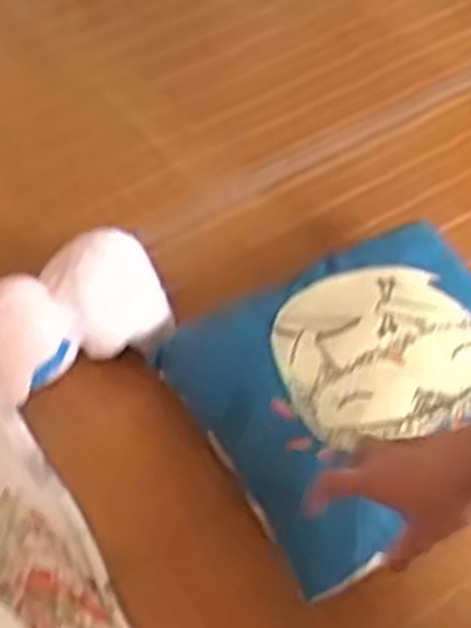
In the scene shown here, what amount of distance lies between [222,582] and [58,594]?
14.7 centimetres

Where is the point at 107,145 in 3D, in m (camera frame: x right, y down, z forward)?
(-0.176, -0.231, 1.344)

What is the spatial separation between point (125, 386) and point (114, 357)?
0.045 metres

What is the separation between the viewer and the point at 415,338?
98.1 centimetres

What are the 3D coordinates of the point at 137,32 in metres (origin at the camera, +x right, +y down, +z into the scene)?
(-0.152, -0.438, 1.510)

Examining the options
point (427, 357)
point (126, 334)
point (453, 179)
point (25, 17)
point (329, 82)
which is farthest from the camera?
point (25, 17)

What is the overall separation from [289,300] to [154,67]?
23.13 inches

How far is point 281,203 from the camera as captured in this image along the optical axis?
4.222ft

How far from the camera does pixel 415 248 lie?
1120 mm

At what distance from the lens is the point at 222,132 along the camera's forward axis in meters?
1.359

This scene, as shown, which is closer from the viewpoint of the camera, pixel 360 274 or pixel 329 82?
pixel 360 274

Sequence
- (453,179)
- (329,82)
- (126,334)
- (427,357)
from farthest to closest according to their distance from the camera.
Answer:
(329,82) → (453,179) → (126,334) → (427,357)

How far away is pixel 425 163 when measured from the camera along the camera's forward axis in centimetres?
131.1

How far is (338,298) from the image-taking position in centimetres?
102.4

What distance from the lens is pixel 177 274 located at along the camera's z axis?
1308 millimetres

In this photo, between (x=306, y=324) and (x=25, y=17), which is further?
(x=25, y=17)

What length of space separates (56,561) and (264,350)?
0.931 feet

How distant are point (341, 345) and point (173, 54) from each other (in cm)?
69.3

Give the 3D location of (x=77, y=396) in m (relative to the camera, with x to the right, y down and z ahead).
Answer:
(-0.176, 0.091, 1.109)

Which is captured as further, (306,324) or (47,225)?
(47,225)

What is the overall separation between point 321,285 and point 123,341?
8.94 inches

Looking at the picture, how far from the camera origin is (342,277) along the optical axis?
1061mm

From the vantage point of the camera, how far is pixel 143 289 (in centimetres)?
110.0
